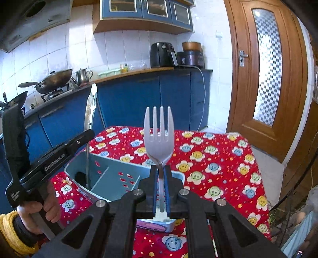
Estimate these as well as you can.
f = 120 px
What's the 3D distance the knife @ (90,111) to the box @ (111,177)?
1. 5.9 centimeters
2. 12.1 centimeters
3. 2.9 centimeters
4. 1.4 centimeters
2
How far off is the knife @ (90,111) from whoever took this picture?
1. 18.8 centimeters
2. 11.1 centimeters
1
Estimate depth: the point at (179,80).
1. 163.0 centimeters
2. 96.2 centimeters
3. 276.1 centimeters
2
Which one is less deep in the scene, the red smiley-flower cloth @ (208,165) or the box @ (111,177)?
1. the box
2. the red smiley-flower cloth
1
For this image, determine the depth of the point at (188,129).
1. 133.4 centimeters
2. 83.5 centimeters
1
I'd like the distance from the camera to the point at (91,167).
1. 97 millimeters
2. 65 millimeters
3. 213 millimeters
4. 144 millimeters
3
